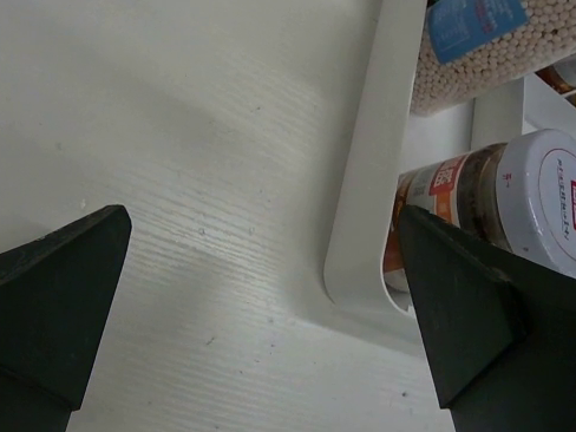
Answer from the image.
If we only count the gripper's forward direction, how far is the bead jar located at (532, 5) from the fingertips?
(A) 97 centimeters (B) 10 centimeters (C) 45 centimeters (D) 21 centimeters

(B) 10 centimeters

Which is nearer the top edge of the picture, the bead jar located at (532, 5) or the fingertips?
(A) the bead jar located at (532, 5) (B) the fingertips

(A) the bead jar located at (532, 5)

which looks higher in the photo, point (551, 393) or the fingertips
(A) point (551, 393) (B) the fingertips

(B) the fingertips

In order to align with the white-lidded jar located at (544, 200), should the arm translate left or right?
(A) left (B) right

(B) right

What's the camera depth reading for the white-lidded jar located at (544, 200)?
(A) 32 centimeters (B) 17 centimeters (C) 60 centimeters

(B) 17 centimeters

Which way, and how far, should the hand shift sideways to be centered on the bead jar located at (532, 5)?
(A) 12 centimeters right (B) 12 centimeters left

(A) 12 centimeters right

